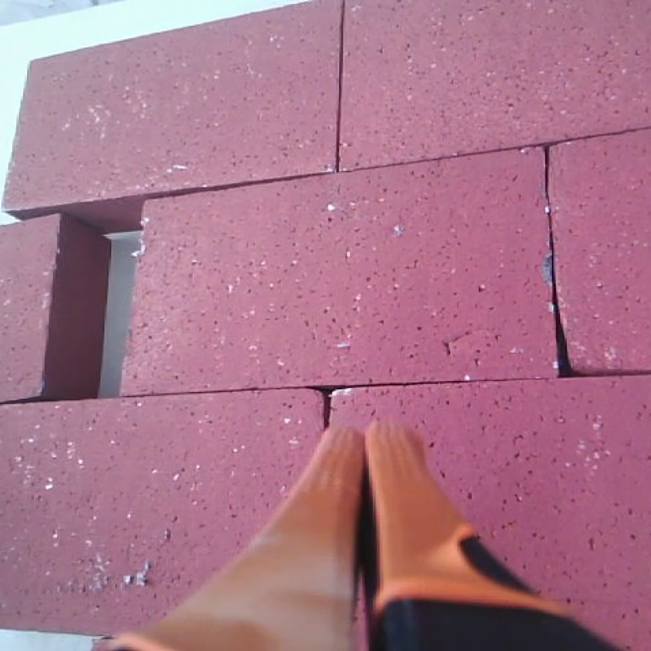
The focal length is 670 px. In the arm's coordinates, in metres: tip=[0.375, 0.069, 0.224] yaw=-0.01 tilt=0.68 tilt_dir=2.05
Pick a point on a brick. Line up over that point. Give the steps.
Brick: pixel (642, 498)
Going straight down, the gripper lands at: (516, 466)
Offset right in the image ≈ 0.051 m
Offset up in the image ≈ -0.011 m
Image right, in the arm's axes = (cos(yaw), sin(yaw)) = (cos(-0.01), sin(-0.01)) = (1.000, -0.010)
Image up, in the arm's axes = (-sin(yaw), cos(yaw)) = (0.010, 1.000)
Move = offset right × image right + offset up × image up = 0.051 × (1.000, -0.010) + (-0.011) × (0.010, 1.000) = (0.051, -0.012) m
Goal = tip + move = (0.375, 0.069) + (0.051, -0.012) = (0.426, 0.057) m
Distance to move = √(0.051² + (-0.012)²) = 0.052 m
Lined up before the move (within 0.02 m)? 0.052 ≥ 0.02, so no
